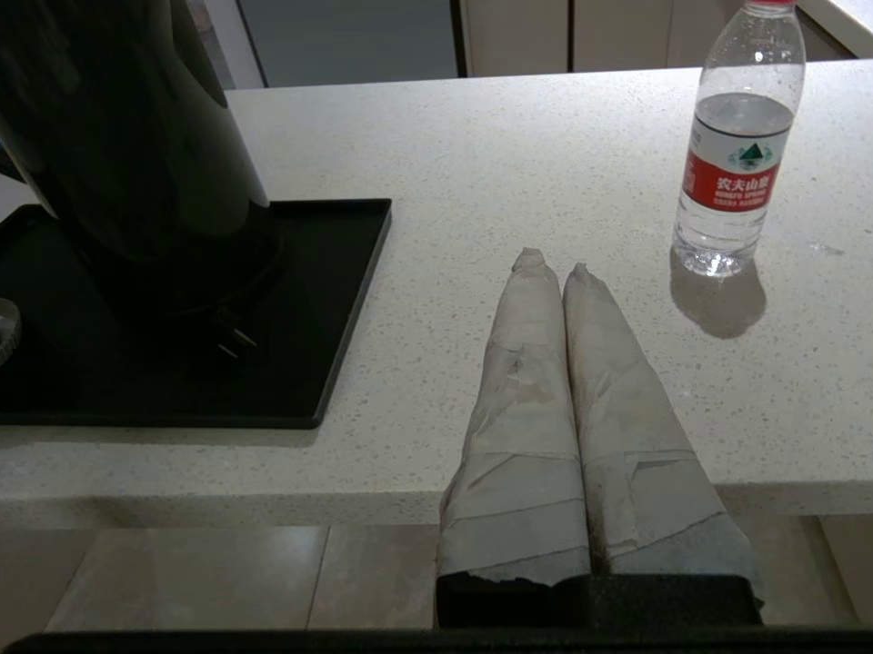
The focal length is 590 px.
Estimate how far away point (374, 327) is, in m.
0.418
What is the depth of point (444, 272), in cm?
45.6
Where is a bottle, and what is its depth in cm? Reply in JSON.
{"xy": [756, 62], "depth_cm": 33.5}
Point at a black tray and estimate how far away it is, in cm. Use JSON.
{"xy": [85, 375], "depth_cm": 39.6}
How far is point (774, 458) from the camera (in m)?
0.329
